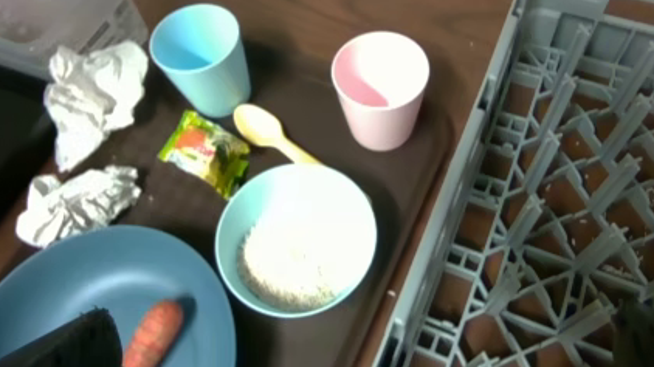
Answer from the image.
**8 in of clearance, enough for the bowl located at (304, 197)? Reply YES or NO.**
YES

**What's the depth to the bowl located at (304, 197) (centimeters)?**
It's about 41.4 cm away.

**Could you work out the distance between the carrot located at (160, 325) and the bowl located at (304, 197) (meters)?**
Around 0.144 m, point to point.

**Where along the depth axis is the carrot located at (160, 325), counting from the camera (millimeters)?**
Roughly 367 mm.

